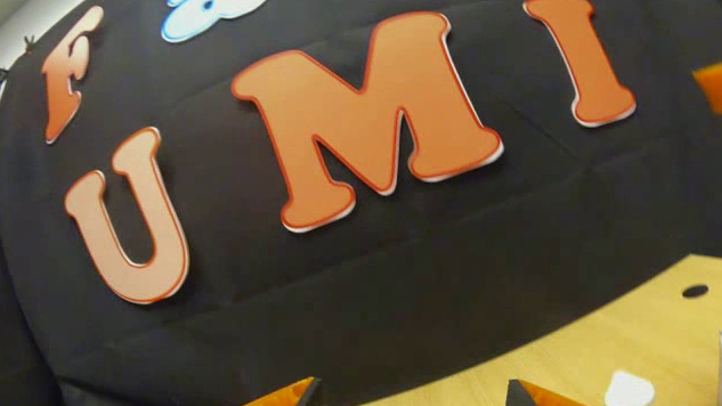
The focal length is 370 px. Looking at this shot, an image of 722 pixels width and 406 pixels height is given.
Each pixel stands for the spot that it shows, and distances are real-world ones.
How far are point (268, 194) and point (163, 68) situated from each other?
14.63 inches

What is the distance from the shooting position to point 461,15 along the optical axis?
56.7cm

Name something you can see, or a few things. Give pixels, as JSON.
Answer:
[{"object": "white pump bottle", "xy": [630, 394]}]

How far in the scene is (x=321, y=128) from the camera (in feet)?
1.896

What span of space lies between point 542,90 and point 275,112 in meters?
0.465

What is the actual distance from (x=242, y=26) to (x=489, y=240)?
63.5 centimetres

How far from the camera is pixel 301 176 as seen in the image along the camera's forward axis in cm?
58.4

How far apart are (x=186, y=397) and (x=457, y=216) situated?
72.5 cm

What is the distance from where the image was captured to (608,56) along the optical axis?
0.554 metres

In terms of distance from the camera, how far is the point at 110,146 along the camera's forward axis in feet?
1.988

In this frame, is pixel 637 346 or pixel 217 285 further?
pixel 217 285

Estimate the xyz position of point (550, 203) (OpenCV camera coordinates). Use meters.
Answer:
(0.332, -0.004, 0.584)

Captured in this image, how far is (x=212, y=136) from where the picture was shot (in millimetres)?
589

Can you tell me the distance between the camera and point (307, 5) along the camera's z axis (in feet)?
1.905

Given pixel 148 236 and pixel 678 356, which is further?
pixel 148 236

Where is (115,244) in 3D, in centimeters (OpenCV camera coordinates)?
(-50.1, 7.9, 61.5)

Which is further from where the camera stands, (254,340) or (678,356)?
(254,340)

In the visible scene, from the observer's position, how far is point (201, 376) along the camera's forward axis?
24.86 inches
